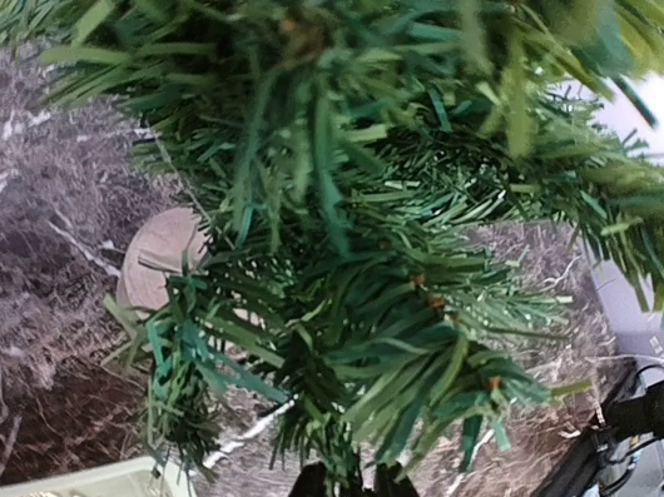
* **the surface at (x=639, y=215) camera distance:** 0.066 m.
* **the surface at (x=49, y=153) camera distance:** 0.271 m.
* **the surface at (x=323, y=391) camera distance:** 0.089 m.
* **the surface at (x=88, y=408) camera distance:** 0.225 m.
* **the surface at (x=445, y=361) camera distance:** 0.068 m.
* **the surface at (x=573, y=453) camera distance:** 0.464 m.
